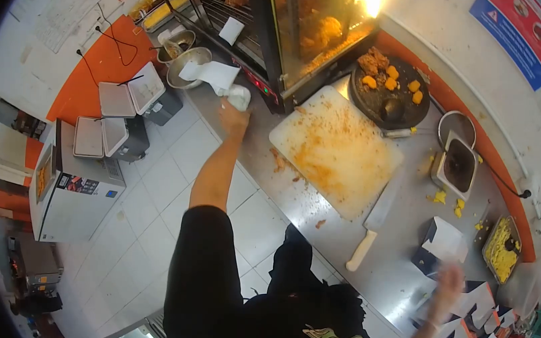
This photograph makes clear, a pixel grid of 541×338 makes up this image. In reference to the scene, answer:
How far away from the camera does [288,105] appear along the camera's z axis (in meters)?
0.584

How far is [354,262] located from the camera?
19.97 inches

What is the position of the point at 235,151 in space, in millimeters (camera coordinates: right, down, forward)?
(-86, -43, 494)

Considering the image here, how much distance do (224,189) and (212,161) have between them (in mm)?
66

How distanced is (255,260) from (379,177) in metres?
1.117

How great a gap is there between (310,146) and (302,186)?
11.9cm

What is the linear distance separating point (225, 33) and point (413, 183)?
773 millimetres

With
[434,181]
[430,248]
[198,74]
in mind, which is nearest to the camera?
[430,248]

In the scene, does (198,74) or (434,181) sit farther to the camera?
(198,74)

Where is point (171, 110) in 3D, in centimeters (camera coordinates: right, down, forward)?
(-83.8, -48.4, 154.2)

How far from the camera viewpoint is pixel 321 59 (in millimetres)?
506

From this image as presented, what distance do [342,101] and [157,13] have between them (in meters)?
1.174

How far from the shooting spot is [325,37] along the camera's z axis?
437 mm

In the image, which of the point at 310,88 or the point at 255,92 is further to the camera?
the point at 255,92

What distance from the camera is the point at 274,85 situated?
1.612 ft

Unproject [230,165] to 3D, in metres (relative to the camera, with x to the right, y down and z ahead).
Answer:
(-0.090, -0.007, 0.455)

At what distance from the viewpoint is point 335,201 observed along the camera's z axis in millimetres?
553

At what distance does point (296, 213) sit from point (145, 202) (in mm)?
1442

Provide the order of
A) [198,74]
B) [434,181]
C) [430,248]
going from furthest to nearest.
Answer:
[198,74]
[434,181]
[430,248]

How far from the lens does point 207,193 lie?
348 mm

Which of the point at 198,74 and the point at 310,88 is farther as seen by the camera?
the point at 198,74

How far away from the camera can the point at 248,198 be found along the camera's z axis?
4.617 ft

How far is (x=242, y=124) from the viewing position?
1.845 feet
